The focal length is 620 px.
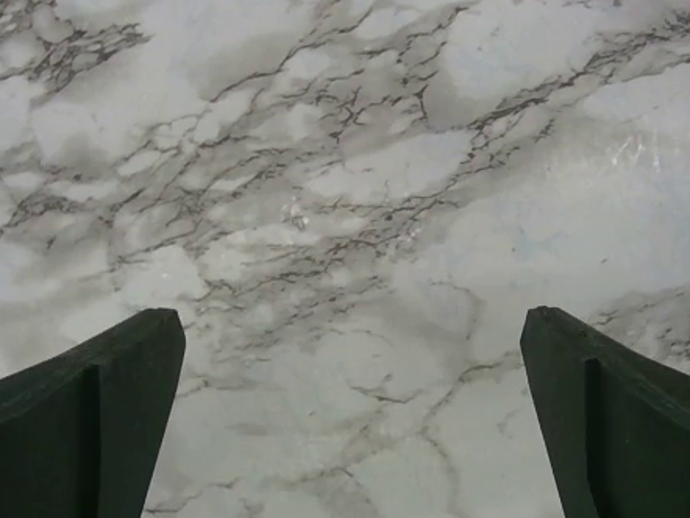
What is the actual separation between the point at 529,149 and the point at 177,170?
0.16m

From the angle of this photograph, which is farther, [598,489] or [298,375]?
[298,375]

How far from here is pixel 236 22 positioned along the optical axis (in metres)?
0.29

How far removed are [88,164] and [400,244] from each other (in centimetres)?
16.2

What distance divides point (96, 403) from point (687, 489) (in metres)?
0.09

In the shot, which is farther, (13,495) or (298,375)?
(298,375)

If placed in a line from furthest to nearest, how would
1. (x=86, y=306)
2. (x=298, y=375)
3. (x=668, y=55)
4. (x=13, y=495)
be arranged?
(x=86, y=306) → (x=298, y=375) → (x=668, y=55) → (x=13, y=495)

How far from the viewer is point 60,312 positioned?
1.041 ft

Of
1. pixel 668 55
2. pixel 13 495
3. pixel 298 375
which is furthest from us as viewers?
pixel 298 375

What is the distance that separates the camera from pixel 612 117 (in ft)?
0.81

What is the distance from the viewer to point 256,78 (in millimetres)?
285

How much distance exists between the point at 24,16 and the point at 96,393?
0.927 ft

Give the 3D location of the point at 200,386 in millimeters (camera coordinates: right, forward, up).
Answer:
(-69, 299, -61)

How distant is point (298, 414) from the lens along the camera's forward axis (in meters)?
0.29

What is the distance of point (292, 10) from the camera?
0.28 metres

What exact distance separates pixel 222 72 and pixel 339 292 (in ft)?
0.39

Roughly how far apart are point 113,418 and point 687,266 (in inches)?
8.82

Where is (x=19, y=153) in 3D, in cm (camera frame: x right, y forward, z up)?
(-16.7, 32.0, 5.4)

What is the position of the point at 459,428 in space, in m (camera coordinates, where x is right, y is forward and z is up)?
(0.051, 0.269, -0.074)

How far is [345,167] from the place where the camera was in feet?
0.91

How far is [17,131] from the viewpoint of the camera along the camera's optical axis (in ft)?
1.05

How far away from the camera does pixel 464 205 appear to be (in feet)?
0.87

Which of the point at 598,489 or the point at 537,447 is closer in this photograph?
the point at 598,489
